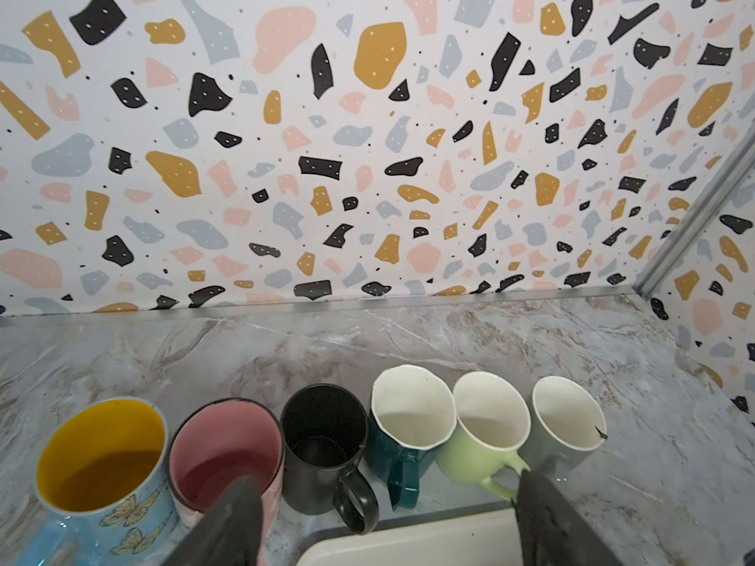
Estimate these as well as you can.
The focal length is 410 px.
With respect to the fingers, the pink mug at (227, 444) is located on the left.
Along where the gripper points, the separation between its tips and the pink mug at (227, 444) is 8.2 inches.
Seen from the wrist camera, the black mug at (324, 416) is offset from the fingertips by 2.6 inches to the left.
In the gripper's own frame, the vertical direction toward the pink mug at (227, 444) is down.
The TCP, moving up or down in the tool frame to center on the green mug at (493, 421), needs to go 10.2 inches down.
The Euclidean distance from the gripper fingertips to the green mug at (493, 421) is 15.5 inches.
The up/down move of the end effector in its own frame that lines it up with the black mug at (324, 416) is 9.2 inches down.
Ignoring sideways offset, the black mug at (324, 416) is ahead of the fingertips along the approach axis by 10.1 inches.
